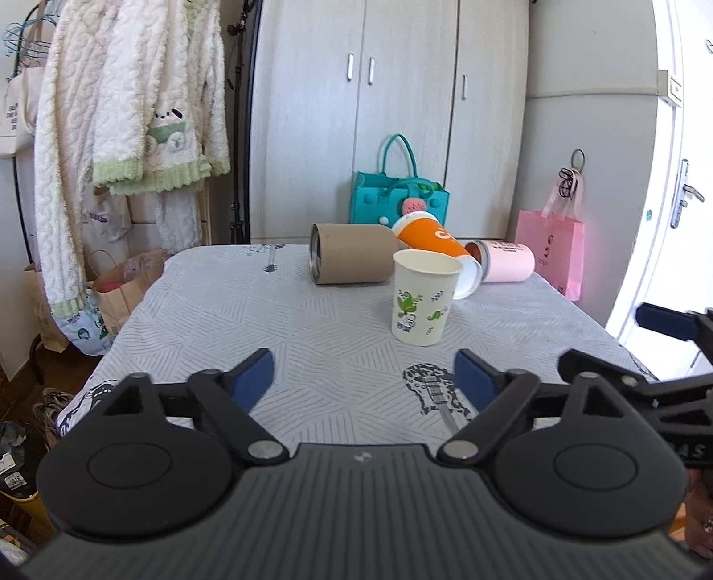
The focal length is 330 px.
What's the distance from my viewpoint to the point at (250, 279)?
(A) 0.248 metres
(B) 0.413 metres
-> B
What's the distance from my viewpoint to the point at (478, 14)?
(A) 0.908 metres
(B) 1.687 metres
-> A
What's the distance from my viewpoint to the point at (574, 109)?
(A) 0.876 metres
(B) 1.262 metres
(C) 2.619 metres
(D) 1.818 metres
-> A
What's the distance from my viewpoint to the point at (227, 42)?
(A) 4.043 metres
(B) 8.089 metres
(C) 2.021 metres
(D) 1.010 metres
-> D
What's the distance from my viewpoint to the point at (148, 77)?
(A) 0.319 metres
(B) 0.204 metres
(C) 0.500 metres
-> C
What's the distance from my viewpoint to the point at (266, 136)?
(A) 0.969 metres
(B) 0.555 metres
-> A
